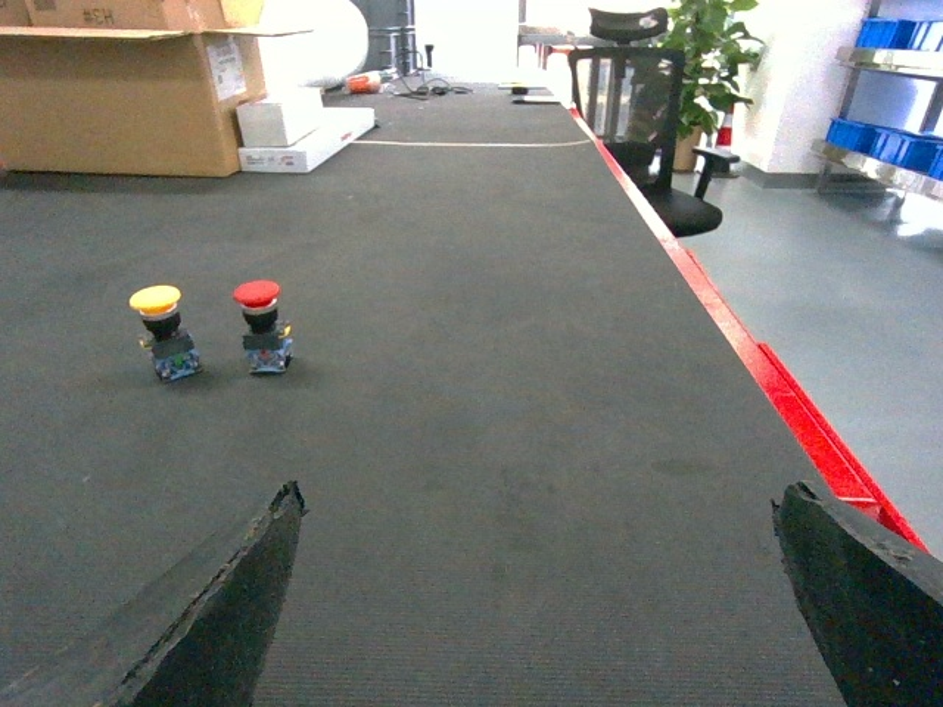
the red edge strip at pixel 840,467 lateral side relative to the gripper = right
gripper advance needed to reach the red edge strip at pixel 840,467 (mm) = 272
